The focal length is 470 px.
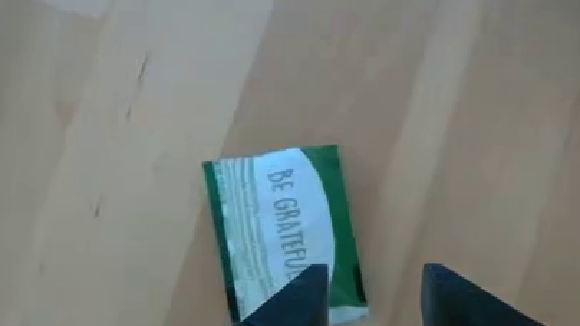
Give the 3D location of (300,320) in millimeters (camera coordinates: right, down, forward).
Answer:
(2, 26, 75)

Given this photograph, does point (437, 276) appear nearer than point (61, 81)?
Yes

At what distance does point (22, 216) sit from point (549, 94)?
161 mm

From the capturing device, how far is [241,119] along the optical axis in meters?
0.14

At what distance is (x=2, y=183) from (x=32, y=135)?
0.02 meters

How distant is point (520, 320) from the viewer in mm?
71

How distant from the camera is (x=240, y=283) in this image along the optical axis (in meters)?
0.13

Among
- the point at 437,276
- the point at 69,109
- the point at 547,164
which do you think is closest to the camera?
the point at 437,276

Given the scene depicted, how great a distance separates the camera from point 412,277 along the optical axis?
126 millimetres

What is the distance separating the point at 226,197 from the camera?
0.14 metres

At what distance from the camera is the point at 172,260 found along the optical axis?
13.8 centimetres

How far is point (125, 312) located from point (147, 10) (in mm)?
92

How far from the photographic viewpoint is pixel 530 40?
13.2cm

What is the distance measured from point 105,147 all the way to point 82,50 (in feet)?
0.10

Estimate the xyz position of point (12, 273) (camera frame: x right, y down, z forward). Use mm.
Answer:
(-84, 34, 146)

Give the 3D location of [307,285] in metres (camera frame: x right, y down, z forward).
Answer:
(0.004, 0.024, 0.091)

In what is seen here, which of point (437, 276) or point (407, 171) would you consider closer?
point (437, 276)

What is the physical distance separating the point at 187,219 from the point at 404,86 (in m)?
0.07

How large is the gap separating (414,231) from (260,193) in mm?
45

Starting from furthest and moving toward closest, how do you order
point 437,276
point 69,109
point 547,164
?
point 69,109 > point 547,164 > point 437,276

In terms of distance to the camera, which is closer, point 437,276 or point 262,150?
point 437,276

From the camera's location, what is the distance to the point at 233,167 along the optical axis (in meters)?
0.14

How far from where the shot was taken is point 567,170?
0.407 ft
